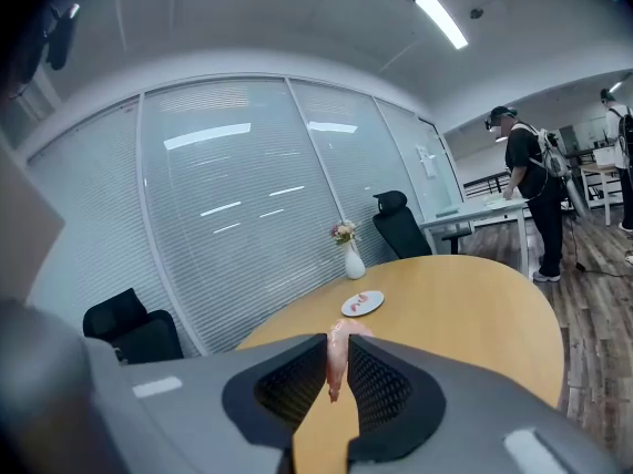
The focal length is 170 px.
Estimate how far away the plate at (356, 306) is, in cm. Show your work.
Actual span ≈ 15.4 cm
Opposite edges: (342, 313), (382, 293)
Span in pixels = √((382 − 342)² + (313 − 293)²) = 45 px
Depth = focal length × actual span ÷ span in pixels = 170 × 15.4 ÷ 45 = 58.2 cm
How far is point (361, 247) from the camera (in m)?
1.242
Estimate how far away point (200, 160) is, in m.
0.722
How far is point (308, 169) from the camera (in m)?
1.076
